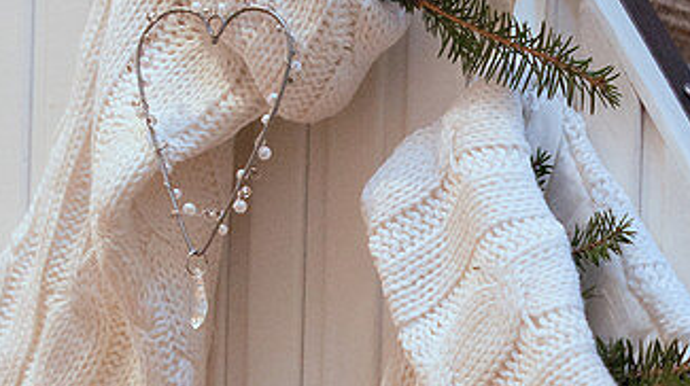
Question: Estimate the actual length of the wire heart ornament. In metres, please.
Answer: 0.128 metres.

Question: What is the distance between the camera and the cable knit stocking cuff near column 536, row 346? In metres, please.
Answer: 0.854 metres.

